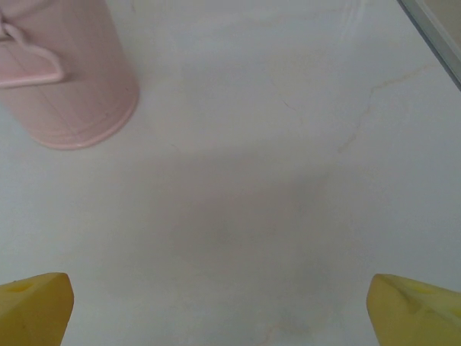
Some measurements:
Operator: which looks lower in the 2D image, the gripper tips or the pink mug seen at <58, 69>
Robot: the gripper tips
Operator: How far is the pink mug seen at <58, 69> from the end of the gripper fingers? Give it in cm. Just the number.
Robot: 13.4
